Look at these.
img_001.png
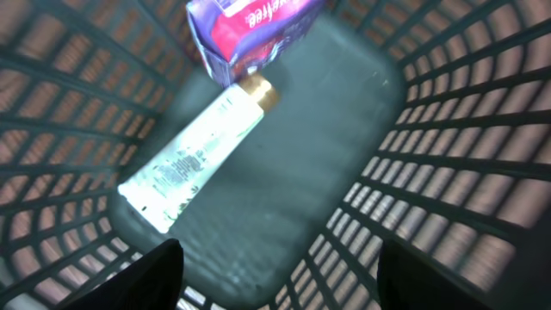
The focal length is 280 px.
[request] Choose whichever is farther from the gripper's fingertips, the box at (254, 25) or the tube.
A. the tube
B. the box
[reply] A.
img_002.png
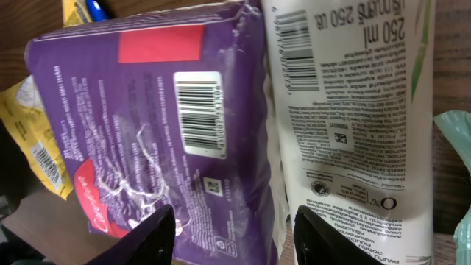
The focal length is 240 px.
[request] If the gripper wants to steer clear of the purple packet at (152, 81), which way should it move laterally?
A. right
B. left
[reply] A.
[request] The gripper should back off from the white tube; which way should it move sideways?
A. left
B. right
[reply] A.
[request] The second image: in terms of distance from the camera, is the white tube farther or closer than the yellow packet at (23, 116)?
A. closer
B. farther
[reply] A.
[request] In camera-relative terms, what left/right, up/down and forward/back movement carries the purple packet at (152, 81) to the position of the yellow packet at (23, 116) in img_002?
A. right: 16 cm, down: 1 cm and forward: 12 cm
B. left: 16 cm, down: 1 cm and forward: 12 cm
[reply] B.
